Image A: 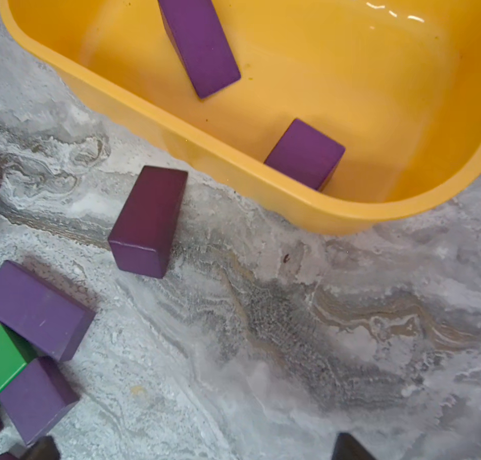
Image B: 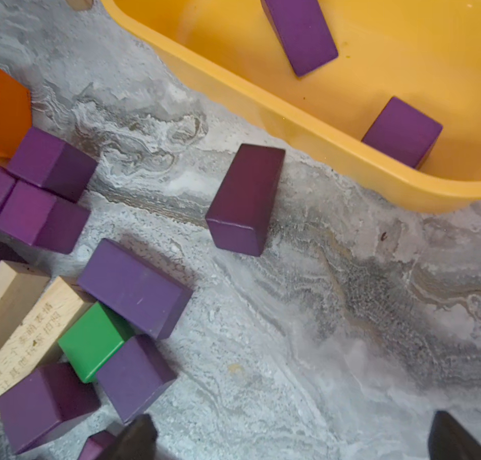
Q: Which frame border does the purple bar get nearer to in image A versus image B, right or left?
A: Left
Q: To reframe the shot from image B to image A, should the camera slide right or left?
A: Right
